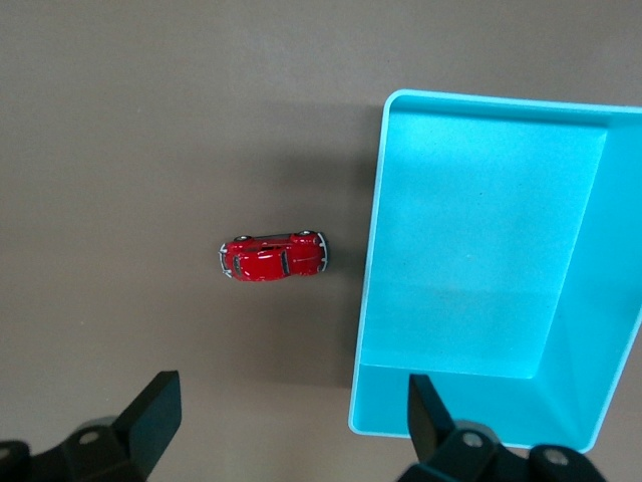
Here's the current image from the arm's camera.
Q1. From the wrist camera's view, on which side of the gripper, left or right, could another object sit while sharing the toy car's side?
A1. left

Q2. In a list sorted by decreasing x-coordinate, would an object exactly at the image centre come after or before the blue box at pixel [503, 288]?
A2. after

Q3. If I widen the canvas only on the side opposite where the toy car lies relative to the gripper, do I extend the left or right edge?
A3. right

